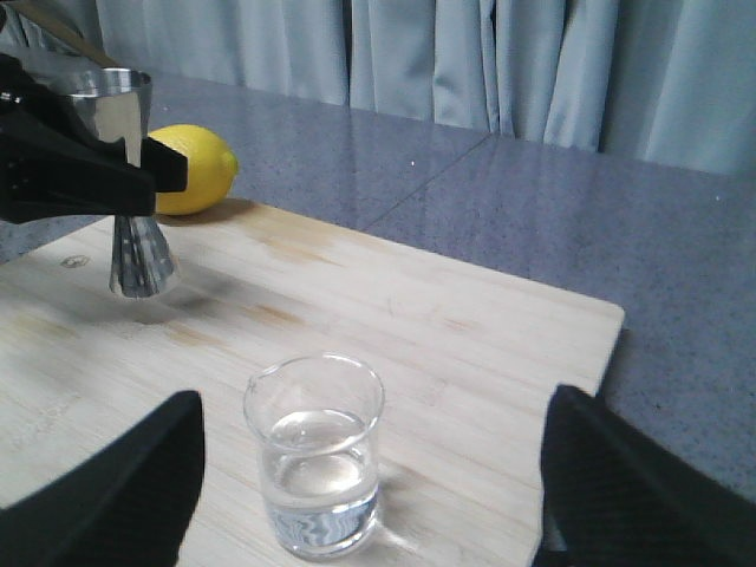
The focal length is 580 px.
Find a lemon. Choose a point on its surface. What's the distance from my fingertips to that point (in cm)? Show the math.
Where the fingertips would meet: pixel (385, 428), depth ~ 11.7 cm
Lemon: pixel (214, 165), depth ~ 42.6 cm
Ahead = object depth - fingertip depth = 42.6 - 11.7 = 30.9 cm
Right of the fingertips ~ -12.4 cm
Down from the fingertips ~ -10.9 cm
Total distance = sqrt(ahead**2 + right**2 + down**2) = sqrt(30.9**2 + (-12.4)**2 + (-10.9)**2) = 35.0 cm
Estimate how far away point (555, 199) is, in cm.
53.4
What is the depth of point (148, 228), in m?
0.320
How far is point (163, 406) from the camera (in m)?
0.107
